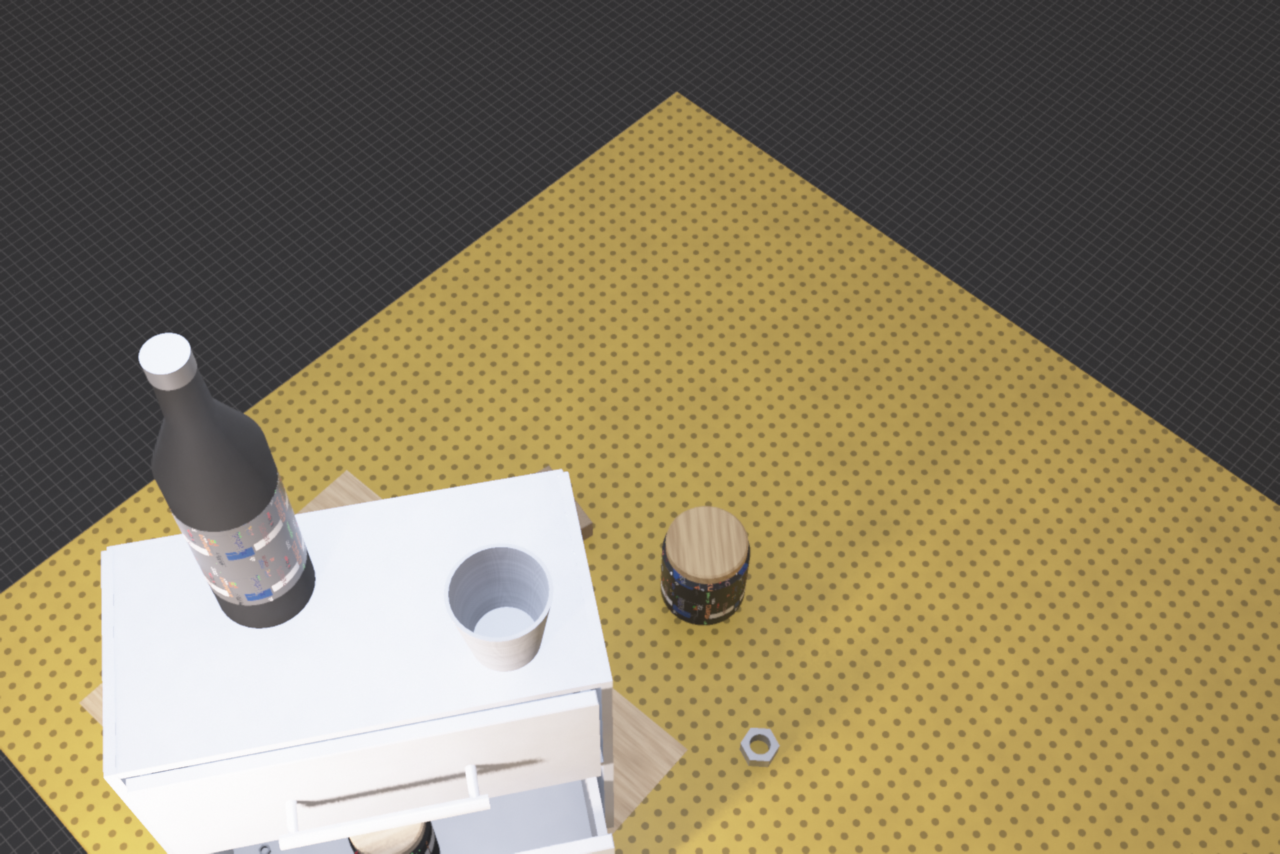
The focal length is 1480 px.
Is the jar at (704, 565) further away from the camera than the bottle at (226, 494)? True or false?
true

If you stretched a string from the nut at (762, 737) straight to the bottle at (226, 494), how long would it be? Report lengths in m. Digits only.
0.65

I'd like to know the distance between pixel (532, 782) and the jar at (704, 565). Report lengths in m. Digits only.
0.30

